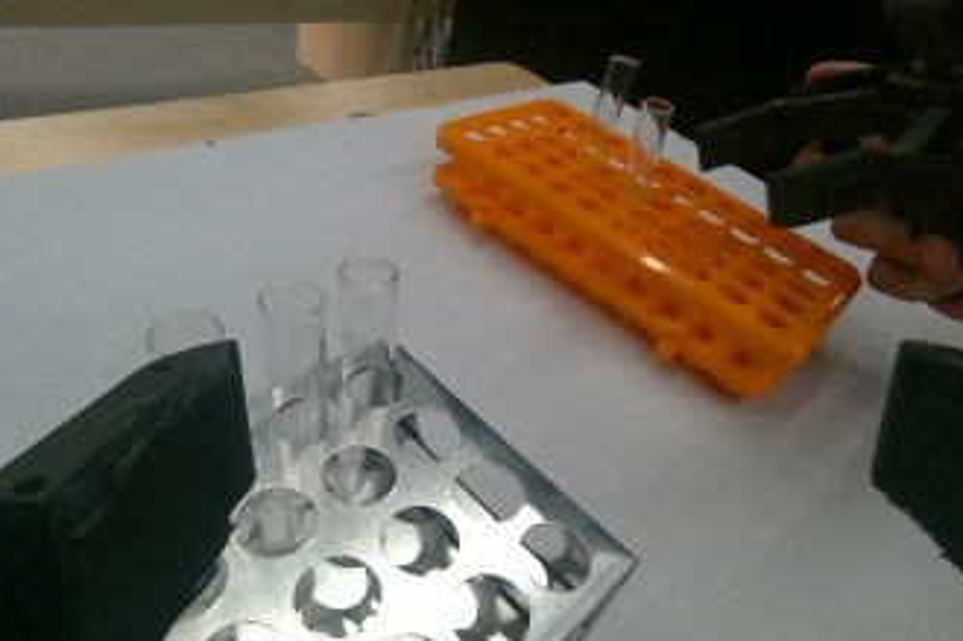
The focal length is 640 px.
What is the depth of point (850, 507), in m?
0.295
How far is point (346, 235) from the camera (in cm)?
36.3
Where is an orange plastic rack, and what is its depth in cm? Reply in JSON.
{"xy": [739, 294], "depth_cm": 32.2}
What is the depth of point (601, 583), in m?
0.156
